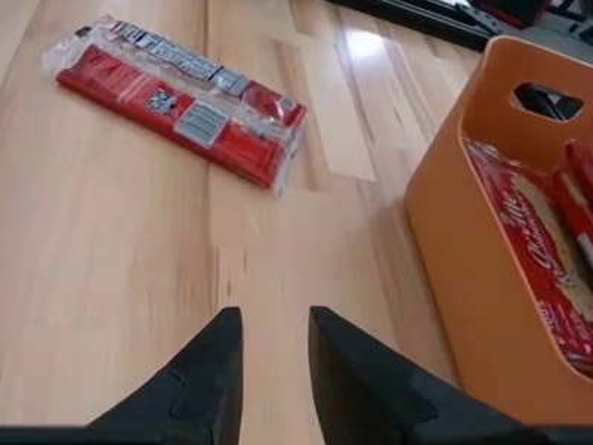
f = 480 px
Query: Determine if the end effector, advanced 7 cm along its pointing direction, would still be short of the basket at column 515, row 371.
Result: Yep.
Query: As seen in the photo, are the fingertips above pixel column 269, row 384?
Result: Yep.
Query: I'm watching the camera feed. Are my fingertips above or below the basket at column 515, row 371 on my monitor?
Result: Above.
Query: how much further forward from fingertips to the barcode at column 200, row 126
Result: About 23.3 cm.
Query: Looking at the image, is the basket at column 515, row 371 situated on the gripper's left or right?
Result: Right.
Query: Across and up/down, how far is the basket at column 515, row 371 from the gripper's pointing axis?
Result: 12.1 cm to the right, 8.2 cm down.
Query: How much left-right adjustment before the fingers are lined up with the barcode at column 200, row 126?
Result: 3.7 cm to the left.
